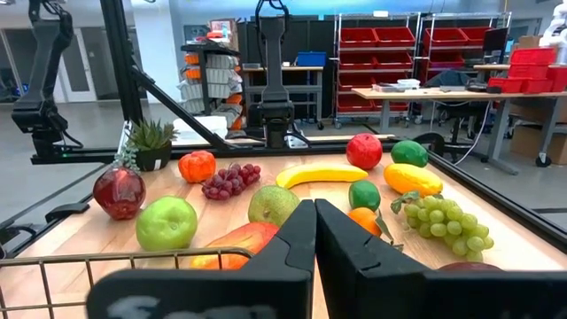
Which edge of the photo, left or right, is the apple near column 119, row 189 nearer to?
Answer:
Left
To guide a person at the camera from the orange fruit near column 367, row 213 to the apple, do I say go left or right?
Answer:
Left
